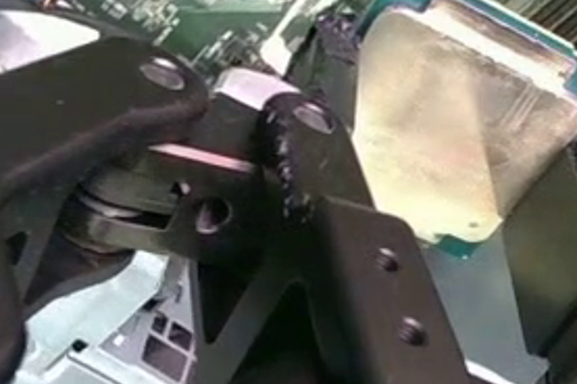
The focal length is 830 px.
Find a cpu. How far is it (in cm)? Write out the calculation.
Position in the image: (471, 120)
Opposite edges: (357, 63), (545, 168)
Size in the image = √((545 − 357)² + (168 − 63)²) = 215 px
Physical size ≈ 4.0 cm
Depth = focal length × physical size ÷ size in the image = 830 × 4.0 ÷ 215 = 15.4 cm
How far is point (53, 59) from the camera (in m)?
0.10
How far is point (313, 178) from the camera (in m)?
0.10
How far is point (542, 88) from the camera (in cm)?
14.2
